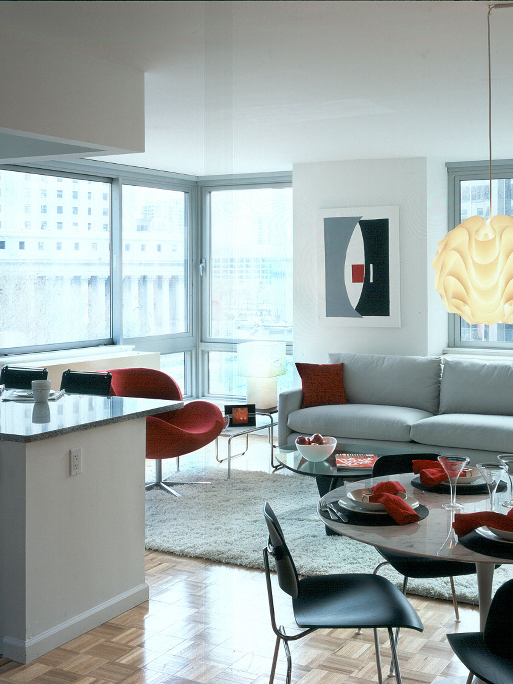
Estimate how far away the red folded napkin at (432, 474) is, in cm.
243.0
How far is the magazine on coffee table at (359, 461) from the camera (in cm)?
379.9
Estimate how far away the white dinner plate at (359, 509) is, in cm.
213.5
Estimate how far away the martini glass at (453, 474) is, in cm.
205.5
